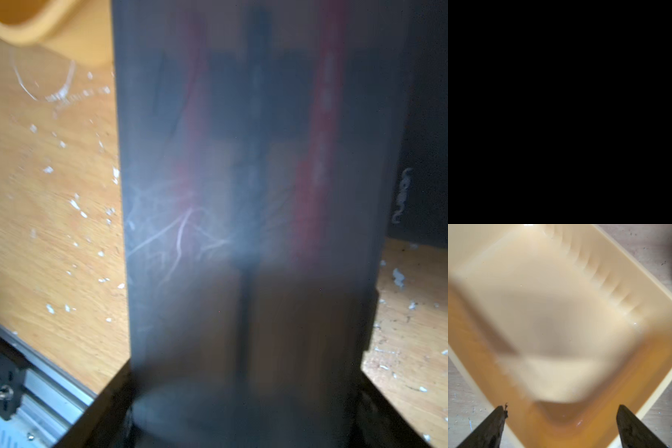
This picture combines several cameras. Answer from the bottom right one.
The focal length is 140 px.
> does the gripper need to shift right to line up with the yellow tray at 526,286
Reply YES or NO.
NO
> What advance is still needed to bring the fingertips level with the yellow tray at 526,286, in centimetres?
18.8
